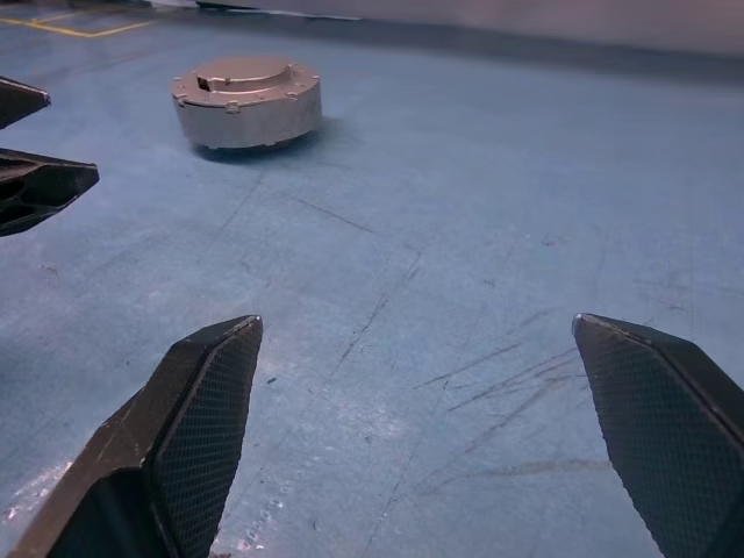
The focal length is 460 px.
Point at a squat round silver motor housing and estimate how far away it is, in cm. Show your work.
Location: (244, 101)
Opposite edges: (174, 106), (319, 96)
Apparent size = √((319 - 174)² + (106 - 96)²) = 145 px
Real size ≈ 9.1 cm
Distance from the camera = focal length × real size / apparent size = 460 × 9.1 / 145 = 28.9 cm
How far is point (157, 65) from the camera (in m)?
0.478
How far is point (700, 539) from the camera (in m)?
0.065
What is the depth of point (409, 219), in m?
0.238
